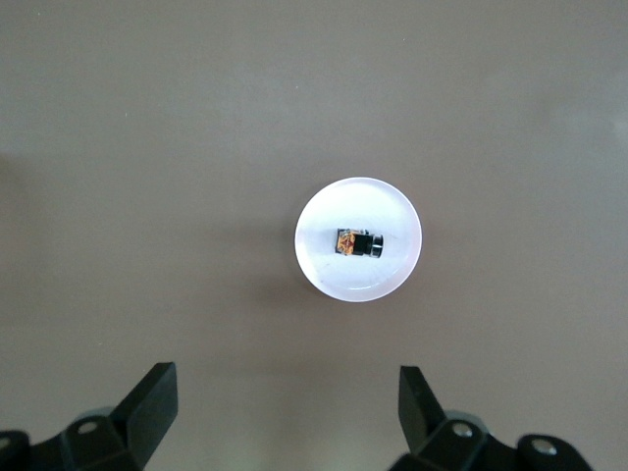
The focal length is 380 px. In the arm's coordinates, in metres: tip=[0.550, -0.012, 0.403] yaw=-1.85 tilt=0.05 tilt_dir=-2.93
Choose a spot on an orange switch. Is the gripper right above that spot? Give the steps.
Orange switch: at (354, 243)
Where the gripper would land: (299, 234)
Error right in the picture ≈ 0.079 m
Error up in the picture ≈ -0.013 m
Picture right, in the arm's axes = (cos(yaw), sin(yaw)) = (cos(-1.85), sin(-1.85)) = (-0.276, -0.961)
Picture up, in the arm's axes = (-sin(yaw), cos(yaw)) = (0.961, -0.276)
Move = error right × picture right + error up × picture up = 0.079 × (-0.276, -0.961) + (-0.013) × (0.961, -0.276) = (-0.034, -0.072) m
Target = tip + move = (0.550, -0.012) + (-0.034, -0.072) = (0.516, -0.084) m
Distance to move = √((-0.034)² + (-0.072)²) = 0.080 m
Lined up (within 0.02 m)? 0.080 ≥ 0.02, so no
